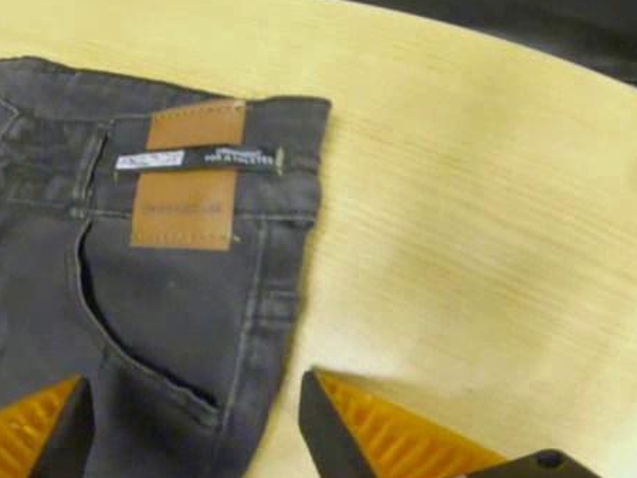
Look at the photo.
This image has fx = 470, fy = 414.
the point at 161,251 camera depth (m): 0.174
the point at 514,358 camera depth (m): 0.147
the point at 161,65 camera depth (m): 0.198
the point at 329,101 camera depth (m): 0.173
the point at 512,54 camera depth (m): 0.170
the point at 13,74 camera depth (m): 0.210
